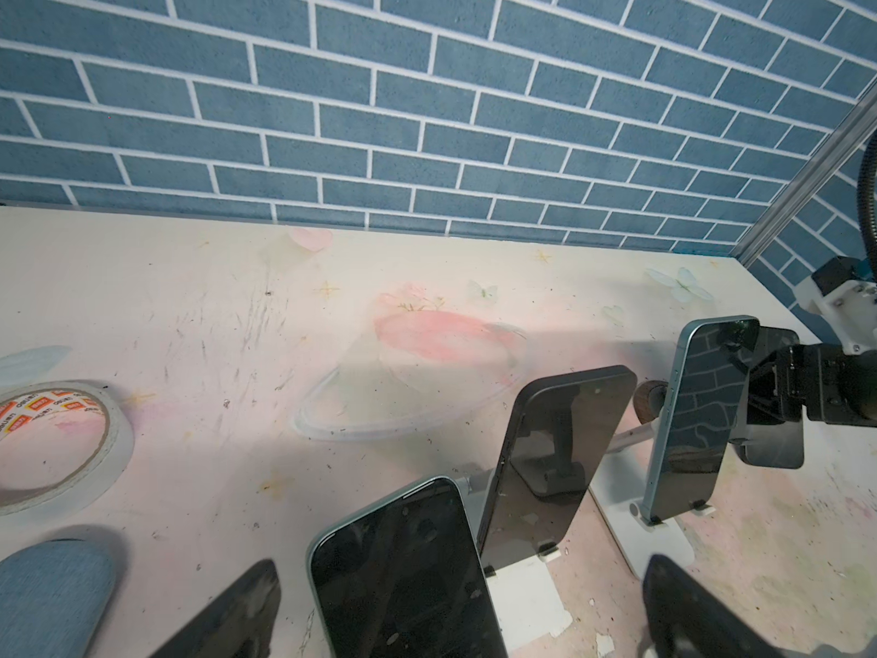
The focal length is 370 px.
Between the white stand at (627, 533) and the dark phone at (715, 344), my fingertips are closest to the dark phone.
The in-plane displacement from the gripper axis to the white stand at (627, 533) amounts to 15.0 cm right and 18.2 cm down.
